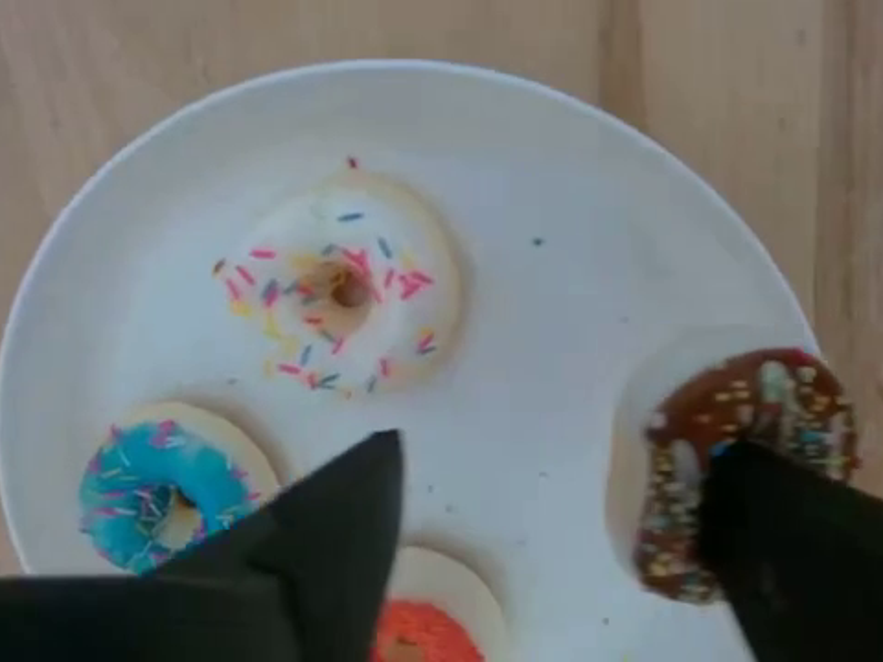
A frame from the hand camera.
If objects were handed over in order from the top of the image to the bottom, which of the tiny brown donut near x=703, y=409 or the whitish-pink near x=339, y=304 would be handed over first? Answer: The whitish-pink
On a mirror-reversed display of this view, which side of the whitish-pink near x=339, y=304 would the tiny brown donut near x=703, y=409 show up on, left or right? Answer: Left
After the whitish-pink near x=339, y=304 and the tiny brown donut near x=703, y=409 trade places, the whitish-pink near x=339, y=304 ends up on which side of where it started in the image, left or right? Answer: Right
